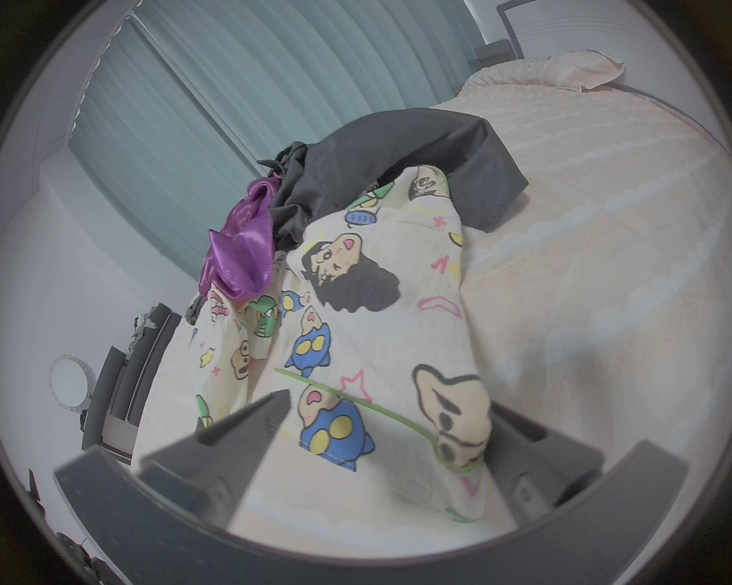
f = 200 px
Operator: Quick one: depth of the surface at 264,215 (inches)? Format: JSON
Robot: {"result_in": 6.9}
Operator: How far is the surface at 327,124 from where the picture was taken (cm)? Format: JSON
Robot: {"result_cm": 99.9}
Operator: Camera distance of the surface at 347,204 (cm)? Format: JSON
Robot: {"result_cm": 13.8}
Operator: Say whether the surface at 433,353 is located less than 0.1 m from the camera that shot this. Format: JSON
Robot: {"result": true}
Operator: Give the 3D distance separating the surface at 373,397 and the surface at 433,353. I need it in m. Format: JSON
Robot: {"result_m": 0.052}
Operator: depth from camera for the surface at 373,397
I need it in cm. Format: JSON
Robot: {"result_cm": 10.1}
